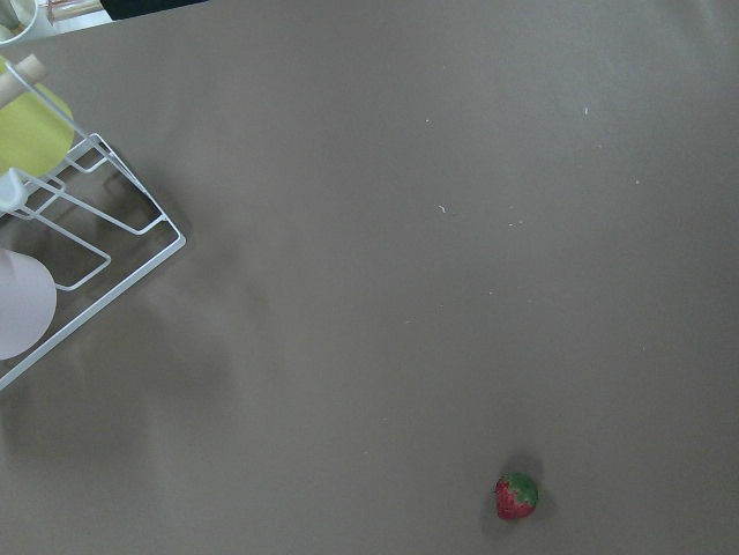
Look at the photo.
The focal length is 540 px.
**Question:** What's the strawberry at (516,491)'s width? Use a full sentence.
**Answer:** The width across the strawberry at (516,491) works out to 0.03 metres.

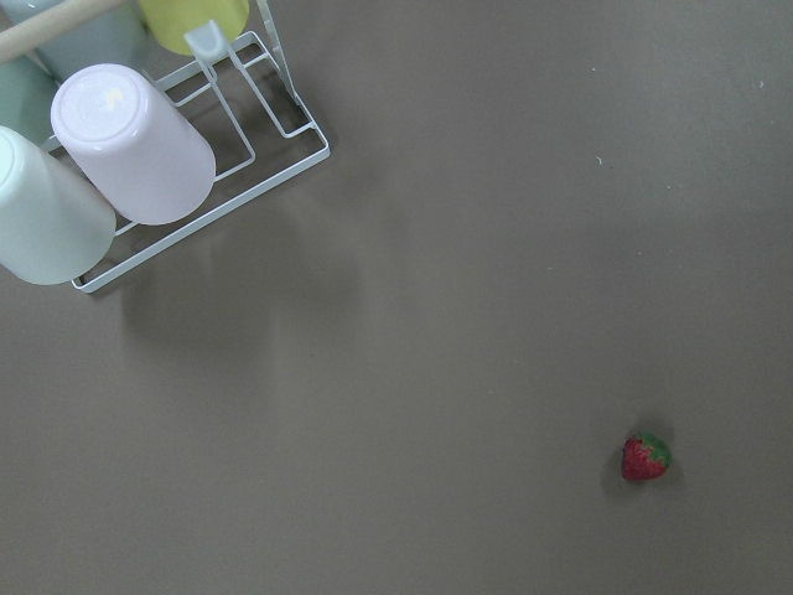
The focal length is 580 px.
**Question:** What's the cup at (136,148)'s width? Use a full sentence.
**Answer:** The width across the cup at (136,148) works out to 0.06 metres.

